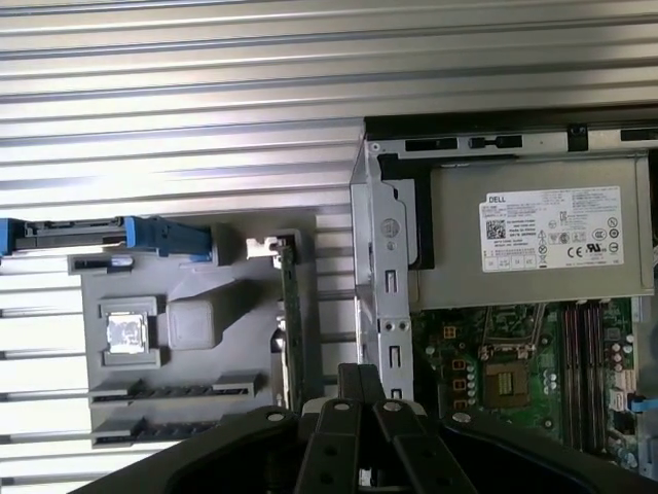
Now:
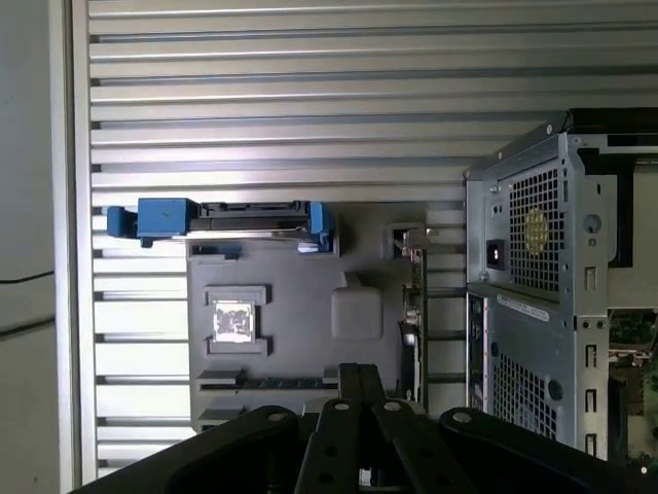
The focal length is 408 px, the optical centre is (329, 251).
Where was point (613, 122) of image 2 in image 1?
[410, 128]
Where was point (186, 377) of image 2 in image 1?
[85, 390]
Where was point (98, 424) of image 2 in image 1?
[2, 442]
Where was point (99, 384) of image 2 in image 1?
[2, 401]
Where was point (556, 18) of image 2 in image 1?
[433, 22]
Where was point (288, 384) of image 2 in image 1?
[182, 392]
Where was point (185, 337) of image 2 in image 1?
[83, 350]
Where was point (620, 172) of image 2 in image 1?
[417, 176]
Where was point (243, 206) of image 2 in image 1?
[68, 223]
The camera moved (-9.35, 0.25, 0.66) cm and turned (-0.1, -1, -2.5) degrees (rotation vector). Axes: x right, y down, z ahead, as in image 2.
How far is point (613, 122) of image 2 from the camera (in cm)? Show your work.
Match in image 1: (410, 128)
Lens distortion: small
With the camera's turn undone = (410, 128) rotated by (0.1, 1, 2.5) degrees = (423, 131)
Shift in x = 423 - 613 = -190 px
Pixels from centre = 423 - 329 = 94 px
Depth = (focal length * move right - pixels from centre * move ahead) / shift = (408 * (-9.35) - 94 * 0.66) / (-190) = (-3814.8 - 62.04) / (-190) = -3876.84 / (-190) = 20.4 cm
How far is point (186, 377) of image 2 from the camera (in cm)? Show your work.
Match in image 1: (85, 390)
Lens distortion: small
With the camera's turn undone = (85, 390) rotated by (0.1, 1, 2.5) degrees = (89, 377)
Shift in x = 89 - 186 = -97 px
Pixels from centre = 89 - 329 = -240 px
Depth = (focal length * move right - pixels from centre * move ahead) / shift = (408 * (-9.35) - (-240) * 0.66) / (-97) = (-3814.8 - (-158.4)) / (-97) = -3656.4 / (-97) = 37.7 cm
